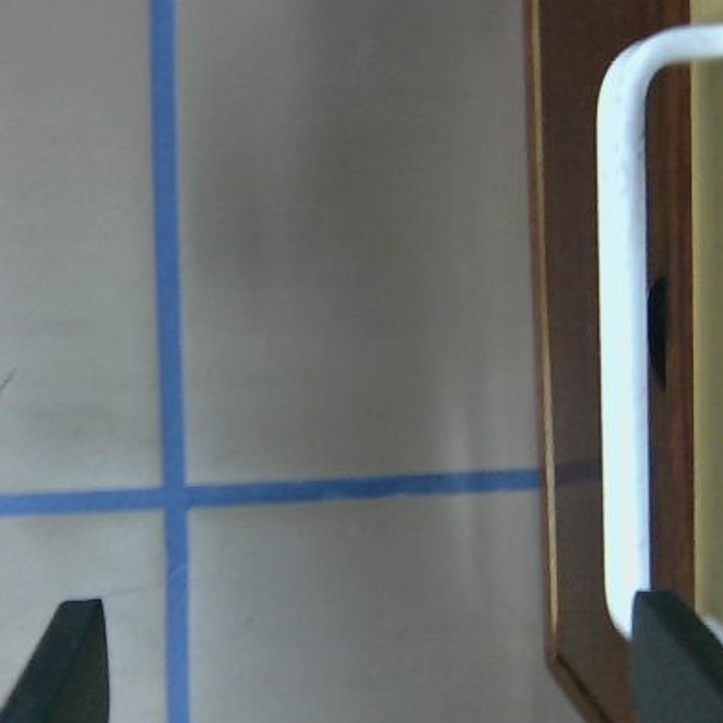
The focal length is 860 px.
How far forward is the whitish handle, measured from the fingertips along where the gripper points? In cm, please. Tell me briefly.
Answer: Something like 6.8 cm.
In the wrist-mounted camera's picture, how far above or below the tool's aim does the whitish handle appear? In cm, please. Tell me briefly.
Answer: About 11.6 cm up.
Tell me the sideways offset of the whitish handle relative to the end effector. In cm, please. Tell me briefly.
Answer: 8.6 cm to the right, more or less.
